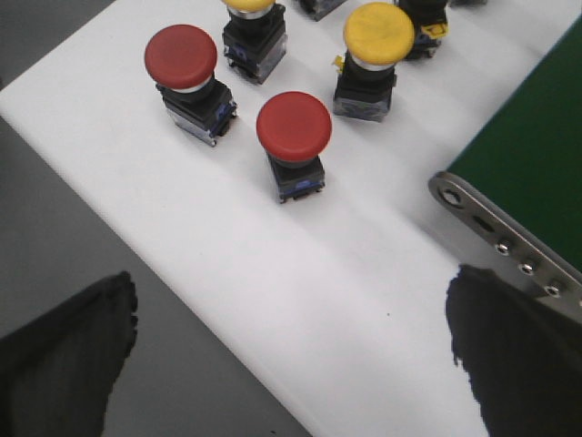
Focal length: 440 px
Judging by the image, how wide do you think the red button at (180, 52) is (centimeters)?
about 3.7 cm
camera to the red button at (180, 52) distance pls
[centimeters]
about 23.2 cm
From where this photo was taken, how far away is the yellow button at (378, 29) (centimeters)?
about 23.8 cm
